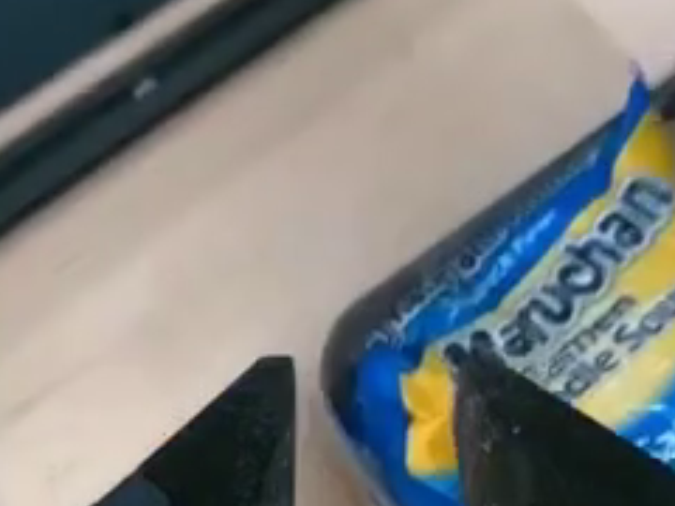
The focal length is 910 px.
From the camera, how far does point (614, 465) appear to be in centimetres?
7.8

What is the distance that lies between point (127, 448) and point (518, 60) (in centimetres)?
20.4

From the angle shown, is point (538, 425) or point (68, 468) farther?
point (68, 468)

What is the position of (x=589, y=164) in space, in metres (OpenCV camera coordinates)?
(0.065, -0.023, 0.240)

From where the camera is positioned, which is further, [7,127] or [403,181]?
[403,181]

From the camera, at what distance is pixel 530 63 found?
0.35m

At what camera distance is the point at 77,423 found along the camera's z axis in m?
0.29

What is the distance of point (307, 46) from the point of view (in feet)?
1.11

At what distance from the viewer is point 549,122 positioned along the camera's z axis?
0.35 m

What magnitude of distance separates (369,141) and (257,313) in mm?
76

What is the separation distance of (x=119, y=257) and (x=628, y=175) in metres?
0.17

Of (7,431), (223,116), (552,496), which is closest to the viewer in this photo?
(552,496)

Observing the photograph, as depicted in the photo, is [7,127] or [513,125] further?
[513,125]

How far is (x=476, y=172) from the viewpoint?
33.7 centimetres

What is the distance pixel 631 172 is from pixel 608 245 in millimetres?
22

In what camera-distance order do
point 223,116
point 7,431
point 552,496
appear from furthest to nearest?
1. point 223,116
2. point 7,431
3. point 552,496

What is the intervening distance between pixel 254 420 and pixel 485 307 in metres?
0.14

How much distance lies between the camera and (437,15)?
0.35 meters

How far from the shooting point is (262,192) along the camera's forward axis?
0.32 metres

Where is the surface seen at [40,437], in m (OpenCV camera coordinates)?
(-0.094, 0.058, 0.284)

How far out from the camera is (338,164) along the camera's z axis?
328 mm

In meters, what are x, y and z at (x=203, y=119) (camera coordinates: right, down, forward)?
(-0.048, -0.048, 0.323)

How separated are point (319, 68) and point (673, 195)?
14.9cm
